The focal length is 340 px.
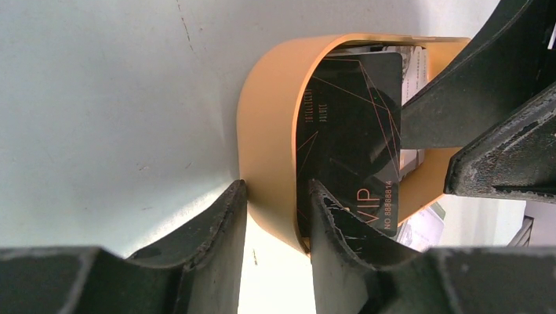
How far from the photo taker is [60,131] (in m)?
0.11

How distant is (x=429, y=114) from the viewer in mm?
152

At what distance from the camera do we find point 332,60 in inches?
5.62

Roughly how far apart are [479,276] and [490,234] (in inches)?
21.95

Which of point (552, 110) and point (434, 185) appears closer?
point (552, 110)

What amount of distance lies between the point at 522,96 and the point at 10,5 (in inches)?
7.98

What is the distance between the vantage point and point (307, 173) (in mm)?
152

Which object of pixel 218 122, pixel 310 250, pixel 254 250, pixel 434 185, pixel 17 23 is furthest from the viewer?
pixel 434 185

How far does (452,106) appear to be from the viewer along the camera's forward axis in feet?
0.50

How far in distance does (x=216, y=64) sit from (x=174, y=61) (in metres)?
0.02

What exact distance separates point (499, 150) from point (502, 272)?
0.09 m

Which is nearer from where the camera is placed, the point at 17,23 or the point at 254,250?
the point at 17,23

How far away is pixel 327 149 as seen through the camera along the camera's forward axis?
0.15 m

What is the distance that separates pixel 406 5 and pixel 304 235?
0.600ft

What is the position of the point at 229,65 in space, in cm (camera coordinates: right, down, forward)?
(-2.1, -4.0, 14.6)

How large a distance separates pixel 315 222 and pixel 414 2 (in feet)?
0.66

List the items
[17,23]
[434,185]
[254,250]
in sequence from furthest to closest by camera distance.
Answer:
[434,185]
[254,250]
[17,23]

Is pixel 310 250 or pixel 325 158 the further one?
pixel 325 158

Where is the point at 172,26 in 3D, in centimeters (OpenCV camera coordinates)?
(-4.0, -5.0, 12.6)

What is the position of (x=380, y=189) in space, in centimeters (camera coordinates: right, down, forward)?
(4.7, 1.5, 15.3)

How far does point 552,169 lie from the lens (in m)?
0.11

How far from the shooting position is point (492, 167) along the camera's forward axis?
0.348 feet

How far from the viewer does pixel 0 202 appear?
10.3cm
